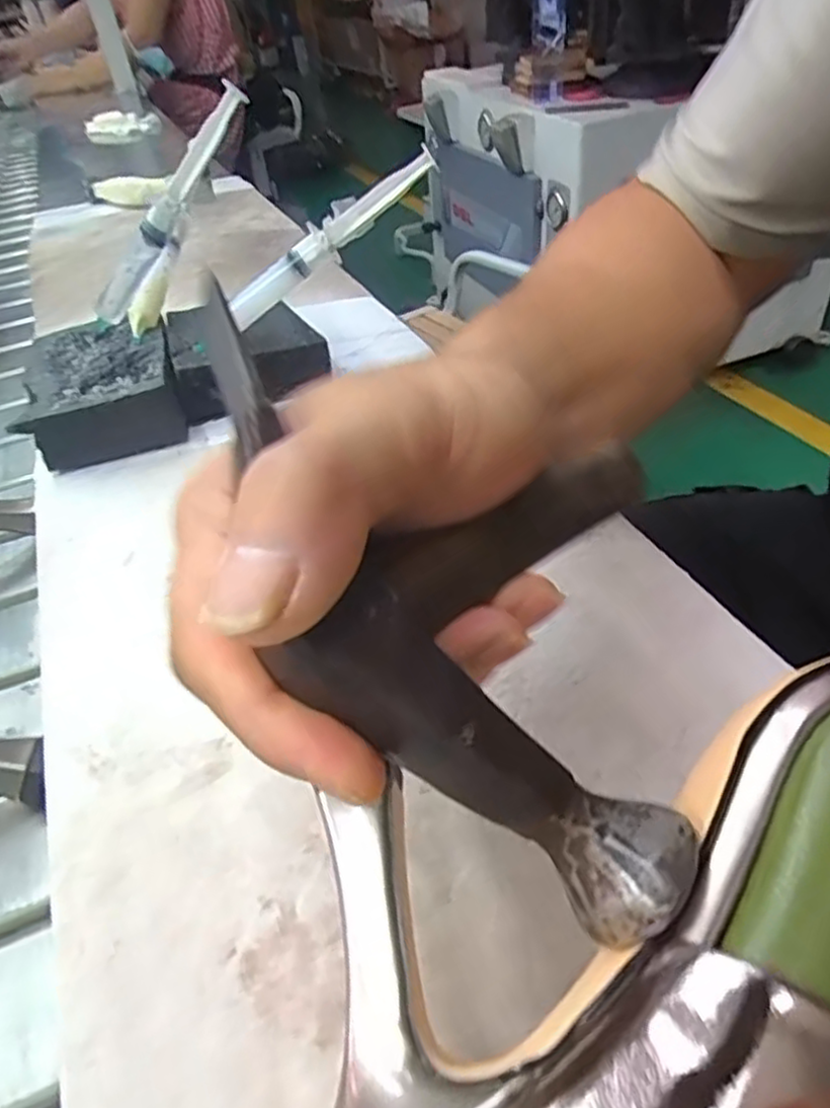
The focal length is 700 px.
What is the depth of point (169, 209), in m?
0.394
